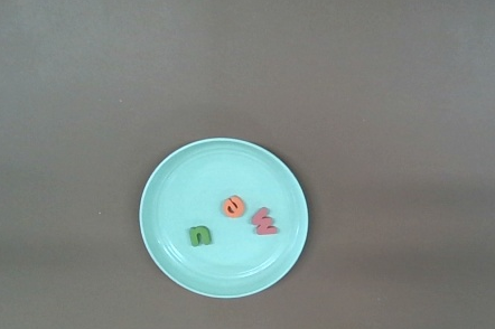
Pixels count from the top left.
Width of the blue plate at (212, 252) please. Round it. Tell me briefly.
The real-world width of the blue plate at (212, 252) is close to 8 inches.
